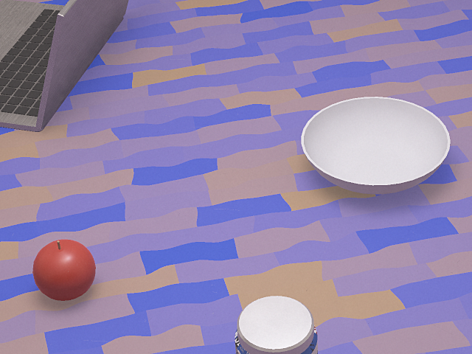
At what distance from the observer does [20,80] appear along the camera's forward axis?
58.31 inches

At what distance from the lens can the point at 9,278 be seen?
1188 millimetres

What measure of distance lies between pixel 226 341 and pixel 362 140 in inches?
14.29

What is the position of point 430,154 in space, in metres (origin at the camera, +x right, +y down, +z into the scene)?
(0.234, -0.027, 1.289)

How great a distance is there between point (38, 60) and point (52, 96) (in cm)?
15.4

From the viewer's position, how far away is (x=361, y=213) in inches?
48.77

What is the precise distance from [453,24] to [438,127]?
1.023ft

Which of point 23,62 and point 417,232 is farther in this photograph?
point 23,62

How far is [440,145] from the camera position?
4.199 ft

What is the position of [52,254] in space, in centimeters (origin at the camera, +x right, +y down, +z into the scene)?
(-19.2, 8.1, 112.4)

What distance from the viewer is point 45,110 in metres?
1.375

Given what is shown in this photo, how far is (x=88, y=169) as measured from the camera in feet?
4.377

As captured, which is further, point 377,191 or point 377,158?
point 377,158

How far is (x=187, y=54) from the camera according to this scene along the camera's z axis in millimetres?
1531

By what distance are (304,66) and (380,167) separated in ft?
0.830

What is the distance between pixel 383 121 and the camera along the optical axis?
1342 mm

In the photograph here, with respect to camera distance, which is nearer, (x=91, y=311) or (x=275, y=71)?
(x=91, y=311)

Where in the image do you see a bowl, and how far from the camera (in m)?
[375, 144], 1.333 m
